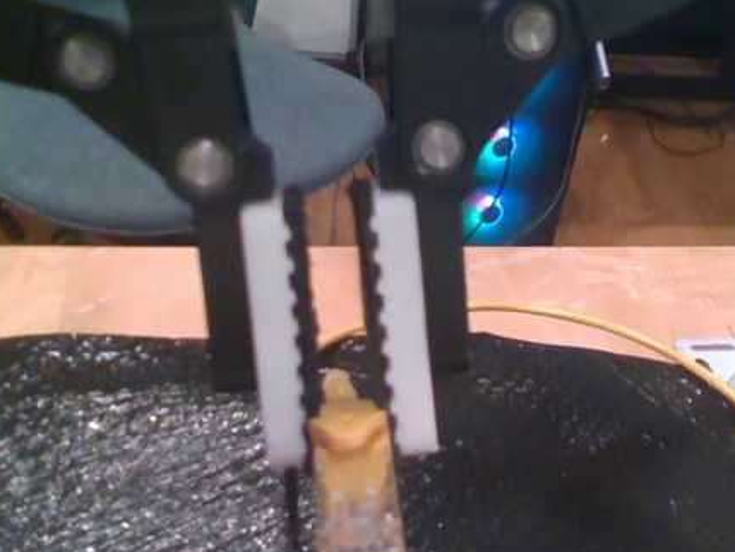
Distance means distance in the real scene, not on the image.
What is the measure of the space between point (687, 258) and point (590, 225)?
1.404 metres

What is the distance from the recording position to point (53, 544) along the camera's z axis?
42.3 centimetres

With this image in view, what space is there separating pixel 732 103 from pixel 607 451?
230.1cm

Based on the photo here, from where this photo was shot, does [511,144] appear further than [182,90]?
Yes

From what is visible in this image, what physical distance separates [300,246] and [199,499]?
31.3 cm

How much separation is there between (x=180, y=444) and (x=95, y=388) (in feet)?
0.177

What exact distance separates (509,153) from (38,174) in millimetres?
819

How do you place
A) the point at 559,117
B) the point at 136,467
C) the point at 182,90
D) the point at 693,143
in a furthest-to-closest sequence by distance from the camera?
the point at 693,143, the point at 559,117, the point at 136,467, the point at 182,90

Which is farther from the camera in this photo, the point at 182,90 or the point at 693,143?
the point at 693,143

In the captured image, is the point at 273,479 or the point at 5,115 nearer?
the point at 273,479

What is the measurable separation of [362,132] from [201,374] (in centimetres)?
91.3

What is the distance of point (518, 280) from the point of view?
714 millimetres

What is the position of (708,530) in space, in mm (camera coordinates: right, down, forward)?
(150, 112, 449)

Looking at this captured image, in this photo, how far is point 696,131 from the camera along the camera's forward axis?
8.103 feet

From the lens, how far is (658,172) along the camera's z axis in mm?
2316

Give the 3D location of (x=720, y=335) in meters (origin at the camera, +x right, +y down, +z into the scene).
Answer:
(0.236, 0.039, 0.688)

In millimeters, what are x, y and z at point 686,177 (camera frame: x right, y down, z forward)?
(707, -218, 2306)

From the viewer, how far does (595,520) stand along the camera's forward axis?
0.450 metres

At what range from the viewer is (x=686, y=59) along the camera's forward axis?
264.3cm

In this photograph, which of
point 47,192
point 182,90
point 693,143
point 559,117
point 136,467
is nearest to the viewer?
point 182,90

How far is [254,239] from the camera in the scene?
0.506 feet

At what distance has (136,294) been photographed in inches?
26.72

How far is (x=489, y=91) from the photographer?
5.86 inches
